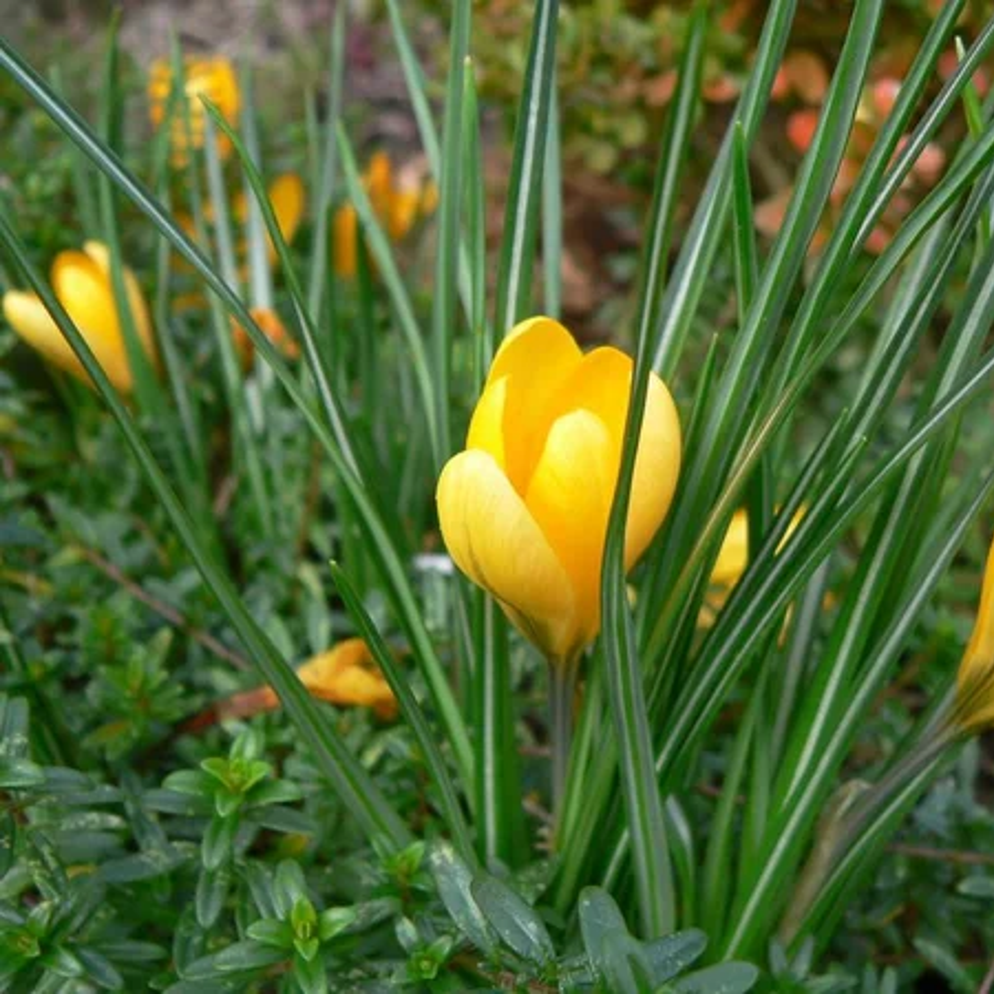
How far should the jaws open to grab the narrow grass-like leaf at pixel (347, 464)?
0.1 in
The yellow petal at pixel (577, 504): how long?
1.1 in
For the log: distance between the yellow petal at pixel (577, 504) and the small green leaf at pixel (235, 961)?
2.9 in
